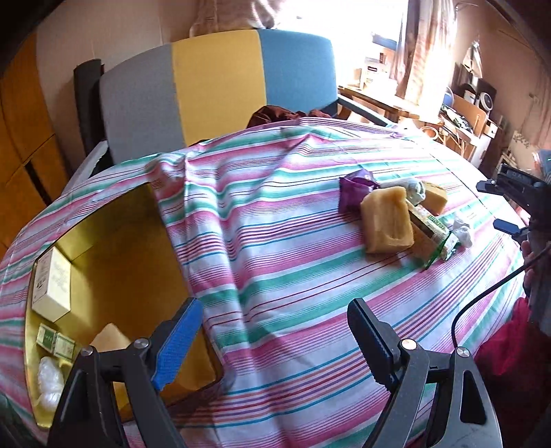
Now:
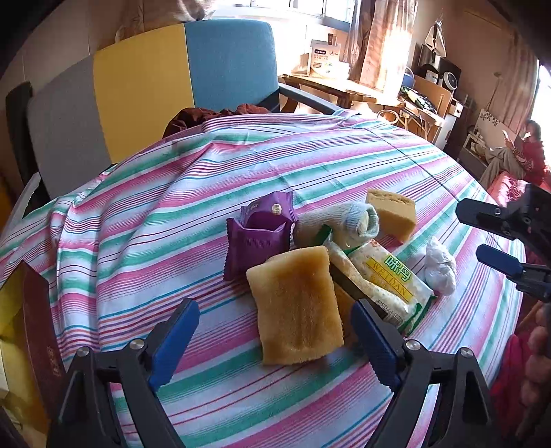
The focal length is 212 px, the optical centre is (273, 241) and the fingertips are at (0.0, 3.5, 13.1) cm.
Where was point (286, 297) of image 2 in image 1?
[386, 209]
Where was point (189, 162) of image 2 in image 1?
[294, 144]
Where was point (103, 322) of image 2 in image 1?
[245, 229]
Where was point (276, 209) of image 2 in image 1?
[367, 177]
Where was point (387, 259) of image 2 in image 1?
[429, 216]
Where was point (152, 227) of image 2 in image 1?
[279, 179]
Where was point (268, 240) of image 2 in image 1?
[367, 191]
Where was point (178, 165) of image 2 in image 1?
[285, 145]
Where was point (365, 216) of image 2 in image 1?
[418, 185]
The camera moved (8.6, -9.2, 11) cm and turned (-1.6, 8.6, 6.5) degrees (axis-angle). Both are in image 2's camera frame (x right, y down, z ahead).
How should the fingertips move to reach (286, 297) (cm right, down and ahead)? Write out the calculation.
Match in image 1: (386, 209)
Lens distortion: too large to triangulate
Depth by eye ≈ 12.8 cm
Right of the camera = (x - centre x) · depth / focal length = (286 - 273) · 12.8 / 212 = 0.8 cm
Down from the camera = (y - centre y) · depth / focal length = (297 - 241) · 12.8 / 212 = 3.4 cm
Offset = (right, down, depth) - fingertips = (0.8, 3.4, 12.8) - (0.0, 3.5, 13.1) = (0.8, -0.1, -0.3) cm
Would the fingertips close on that exact spot? yes
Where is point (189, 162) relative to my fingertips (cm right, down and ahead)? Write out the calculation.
Match in image 1: (294, 144)
Lens distortion: too large to triangulate
Depth by eye ≈ 29.0 cm
Right of the camera ≈ -12.8 cm
Down from the camera ≈ -12.1 cm
Offset = (right, down, depth) - fingertips = (-12.8, -12.1, 29.0) - (0.0, 3.5, 13.1) = (-12.8, -15.6, 15.9) cm
Would the fingertips close on that exact spot? no
